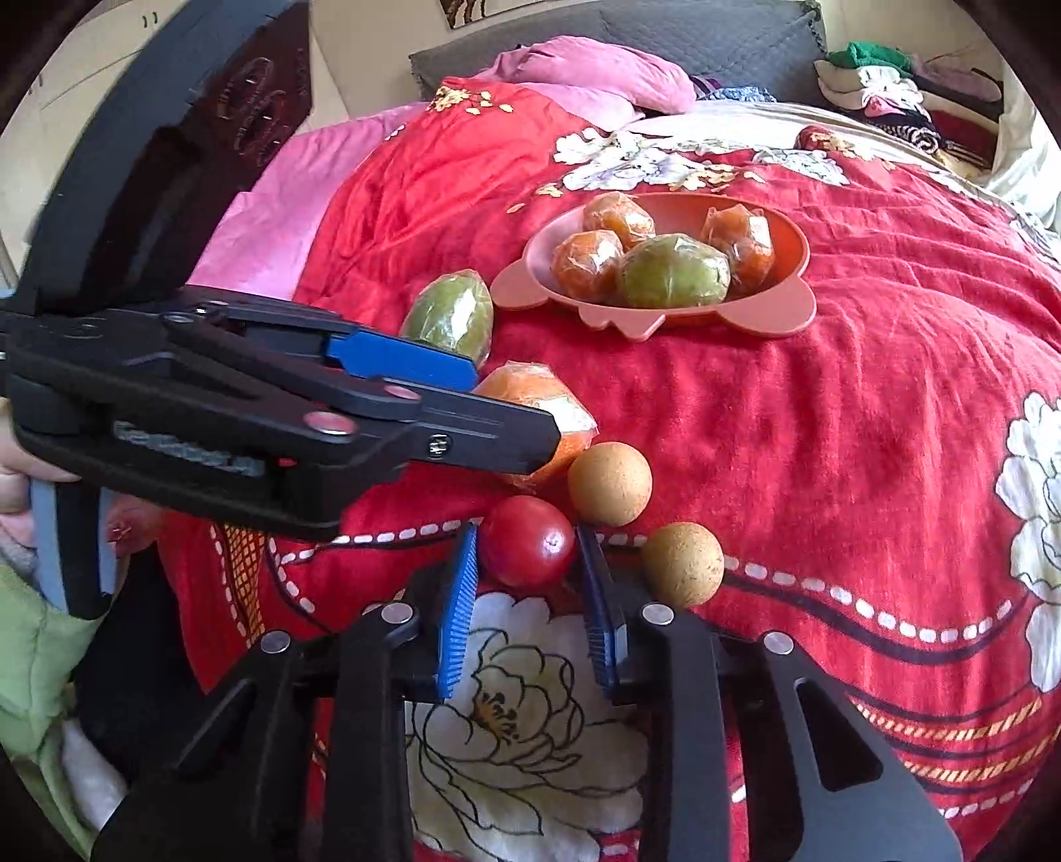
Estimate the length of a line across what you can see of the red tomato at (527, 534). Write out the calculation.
True span: about 2.9 cm
Endpoints: (527, 495), (527, 595)
Span in the image = 595 - 495 = 100 px
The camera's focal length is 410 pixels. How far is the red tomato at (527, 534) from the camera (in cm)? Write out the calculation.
Depth = focal length * true span / span in the image = 410 * 2.9 / 100 = 11.9 cm
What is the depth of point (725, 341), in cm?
14.1
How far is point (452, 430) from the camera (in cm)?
8.9
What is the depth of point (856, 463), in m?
0.09
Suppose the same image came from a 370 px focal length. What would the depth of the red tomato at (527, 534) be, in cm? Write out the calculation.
Depth = focal length * true span / span in the image = 370 * 2.9 / 100 = 10.7 cm
